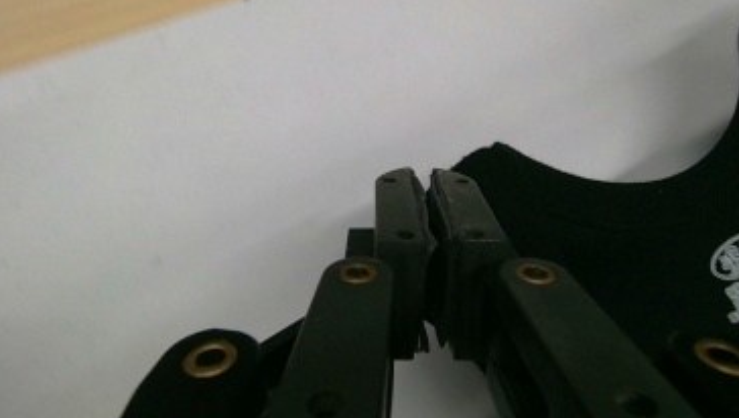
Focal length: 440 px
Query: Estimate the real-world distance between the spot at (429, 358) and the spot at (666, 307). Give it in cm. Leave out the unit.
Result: 7.1
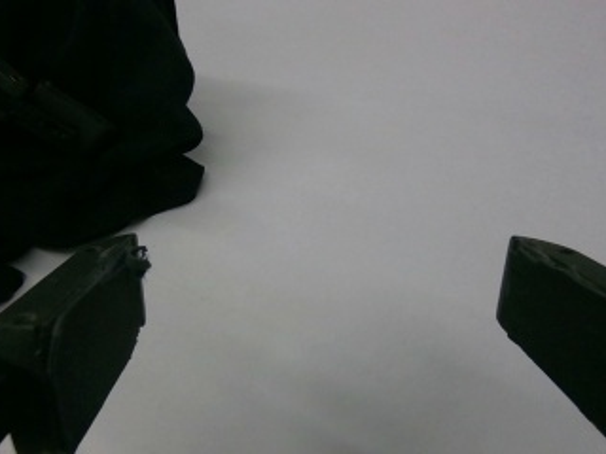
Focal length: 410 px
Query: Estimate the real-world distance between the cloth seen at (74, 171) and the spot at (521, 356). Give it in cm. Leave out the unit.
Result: 20.2
